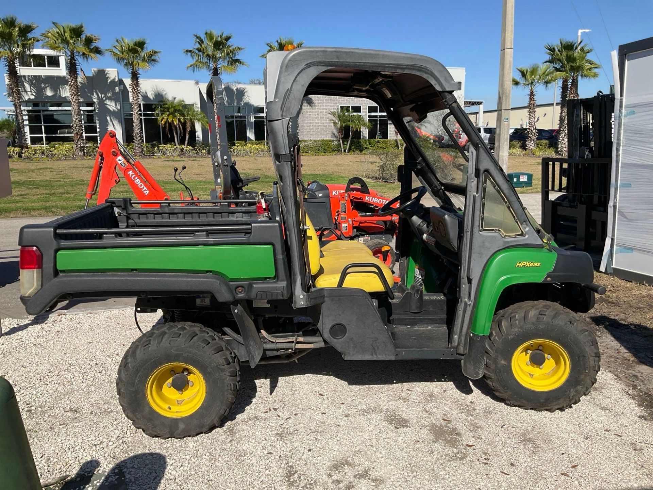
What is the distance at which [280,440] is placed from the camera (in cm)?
352

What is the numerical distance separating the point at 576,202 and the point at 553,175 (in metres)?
0.80

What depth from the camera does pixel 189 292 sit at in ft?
11.2

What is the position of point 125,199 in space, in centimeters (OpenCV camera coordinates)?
(-181, -41, 486)

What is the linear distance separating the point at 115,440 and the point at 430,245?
267 cm

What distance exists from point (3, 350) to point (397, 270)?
3.80 m

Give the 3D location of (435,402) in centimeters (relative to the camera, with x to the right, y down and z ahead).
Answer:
(81, 117, 398)

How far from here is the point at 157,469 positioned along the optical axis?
3.22 meters

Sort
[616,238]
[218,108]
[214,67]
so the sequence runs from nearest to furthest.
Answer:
1. [616,238]
2. [218,108]
3. [214,67]

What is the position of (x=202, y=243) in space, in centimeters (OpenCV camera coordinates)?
(-78, -1, 338)

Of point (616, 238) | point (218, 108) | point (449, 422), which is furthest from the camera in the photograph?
point (218, 108)

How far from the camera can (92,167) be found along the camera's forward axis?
2647 cm

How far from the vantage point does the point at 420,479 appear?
3115 millimetres

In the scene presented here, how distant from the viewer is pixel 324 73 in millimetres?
3885

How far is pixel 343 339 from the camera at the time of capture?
144 inches

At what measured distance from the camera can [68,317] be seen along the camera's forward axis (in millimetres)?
5895

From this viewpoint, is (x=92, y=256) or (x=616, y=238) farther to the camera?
(x=616, y=238)

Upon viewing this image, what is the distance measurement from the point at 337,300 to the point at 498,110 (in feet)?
19.4

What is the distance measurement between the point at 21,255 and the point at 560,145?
3250 cm

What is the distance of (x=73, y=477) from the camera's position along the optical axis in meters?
3.16

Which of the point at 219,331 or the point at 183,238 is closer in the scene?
the point at 183,238

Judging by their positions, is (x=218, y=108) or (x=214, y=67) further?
(x=214, y=67)

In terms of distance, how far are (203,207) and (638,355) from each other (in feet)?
14.0
